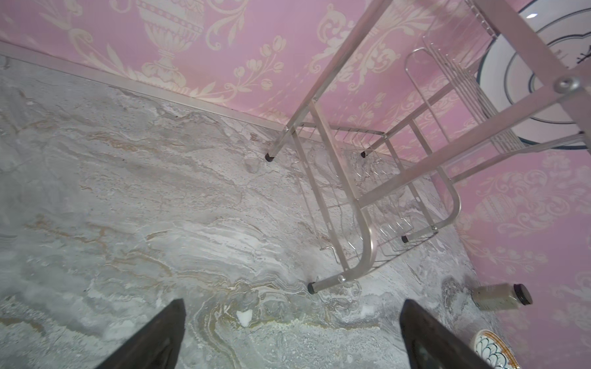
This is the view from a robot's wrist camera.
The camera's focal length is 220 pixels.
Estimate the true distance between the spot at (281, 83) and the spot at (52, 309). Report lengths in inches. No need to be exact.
The straight-line distance between the spot at (281, 83) and the spot at (52, 309) is 16 in.
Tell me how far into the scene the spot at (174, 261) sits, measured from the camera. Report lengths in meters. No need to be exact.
The spot at (174, 261) appears at a camera distance of 0.27 m.
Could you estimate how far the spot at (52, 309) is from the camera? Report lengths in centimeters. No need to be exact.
Seen from the camera, the spot at (52, 309) lies at a depth of 20 cm.
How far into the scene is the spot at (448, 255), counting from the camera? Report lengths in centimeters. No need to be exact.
The range from the camera to the spot at (448, 255) is 63 cm.
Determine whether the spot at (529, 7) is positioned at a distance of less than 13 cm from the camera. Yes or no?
No
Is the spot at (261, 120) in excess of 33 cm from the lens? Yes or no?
Yes
